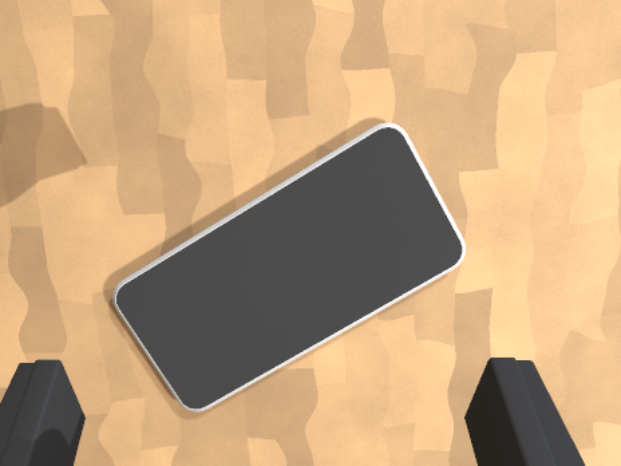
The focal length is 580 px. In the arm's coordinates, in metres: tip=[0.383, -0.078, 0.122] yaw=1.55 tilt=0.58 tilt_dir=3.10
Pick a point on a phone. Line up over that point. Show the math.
Phone: at (292, 268)
Spot straight below the gripper: (268, 270)
Gap right in the picture ≈ 0.011 m
Gap up in the picture ≈ 0.001 m
Picture right, in the arm's axes = (cos(yaw), sin(yaw)) = (cos(1.55), sin(1.55)) = (0.021, 1.000)
Picture up, in the arm's axes = (-sin(yaw), cos(yaw)) = (-1.000, 0.021)
Move = gap right · picture right + gap up · picture up = 0.011 · (0.021, 1.000) + 0.001 · (-1.000, 0.021) = (-0.001, 0.011) m
Goal = tip + move = (0.383, -0.078) + (-0.001, 0.011) = (0.382, -0.067) m
Distance to move = √((-0.001)² + 0.011²) = 0.011 m
Already lined up (within 0.02 m)? 0.011 < 0.02, so yes
